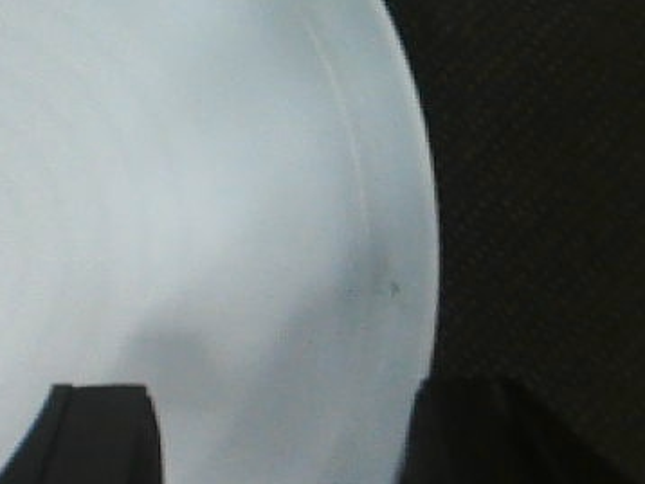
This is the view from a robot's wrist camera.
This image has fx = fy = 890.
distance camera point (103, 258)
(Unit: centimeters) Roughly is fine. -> I'd say 15 cm.
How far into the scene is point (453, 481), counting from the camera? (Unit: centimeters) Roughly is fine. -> Maybe 9 cm.
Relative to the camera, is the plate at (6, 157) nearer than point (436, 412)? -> No
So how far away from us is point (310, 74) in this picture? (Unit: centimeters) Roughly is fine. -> Roughly 14 cm.
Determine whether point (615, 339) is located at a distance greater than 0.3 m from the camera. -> No
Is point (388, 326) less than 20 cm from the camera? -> Yes
